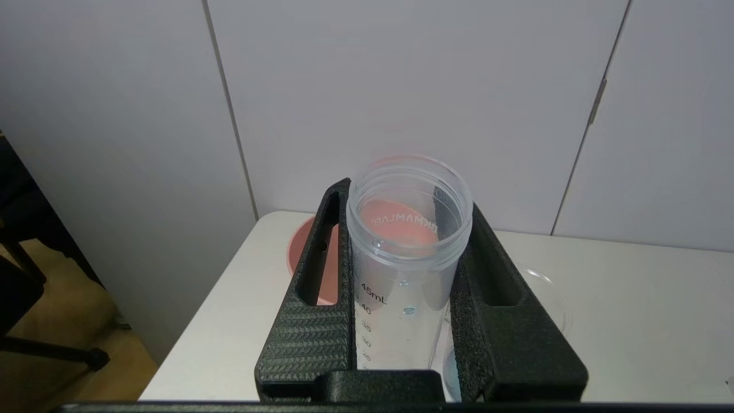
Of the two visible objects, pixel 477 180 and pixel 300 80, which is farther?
pixel 477 180

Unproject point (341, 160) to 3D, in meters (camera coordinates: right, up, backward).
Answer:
(-0.027, 0.053, -0.459)

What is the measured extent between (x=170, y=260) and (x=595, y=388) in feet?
2.072

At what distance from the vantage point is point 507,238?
0.471 m

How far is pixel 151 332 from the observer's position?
82.0 centimetres

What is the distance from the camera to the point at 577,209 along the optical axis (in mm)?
442

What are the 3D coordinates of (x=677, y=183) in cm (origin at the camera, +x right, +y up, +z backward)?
(34.4, 2.2, -40.1)

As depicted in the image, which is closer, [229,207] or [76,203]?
[229,207]

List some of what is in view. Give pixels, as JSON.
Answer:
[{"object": "clear plastic tube", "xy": [408, 240]}]

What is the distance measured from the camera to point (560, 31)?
0.335 meters

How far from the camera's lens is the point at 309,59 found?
0.389m

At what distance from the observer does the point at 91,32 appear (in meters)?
0.411

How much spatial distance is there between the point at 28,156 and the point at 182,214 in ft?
0.803

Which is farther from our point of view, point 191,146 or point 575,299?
point 191,146

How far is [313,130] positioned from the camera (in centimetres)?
43.9

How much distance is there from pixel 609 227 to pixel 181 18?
0.543 m

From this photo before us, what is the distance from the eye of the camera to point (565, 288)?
401 millimetres
